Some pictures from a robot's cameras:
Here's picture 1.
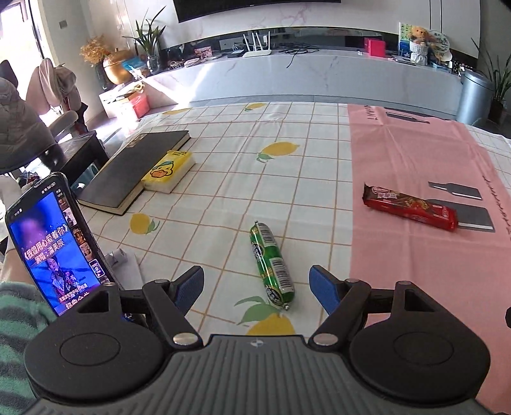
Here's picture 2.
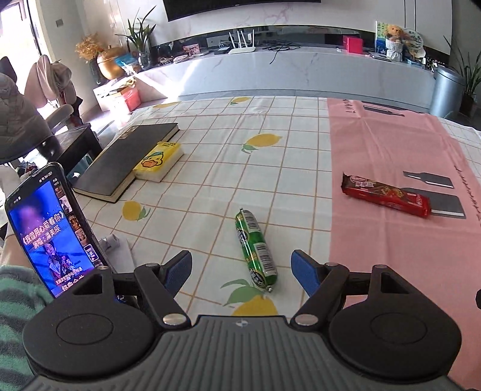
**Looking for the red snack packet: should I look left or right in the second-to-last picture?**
right

